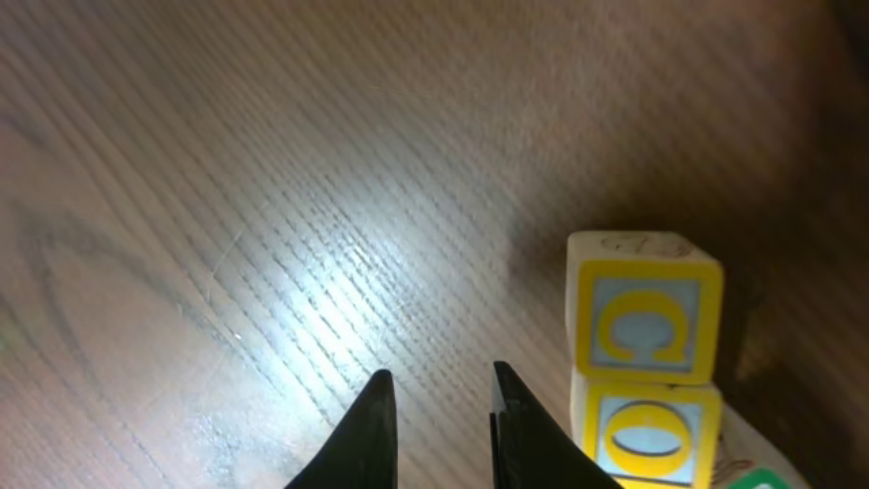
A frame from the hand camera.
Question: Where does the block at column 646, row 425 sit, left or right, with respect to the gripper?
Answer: My answer: right.

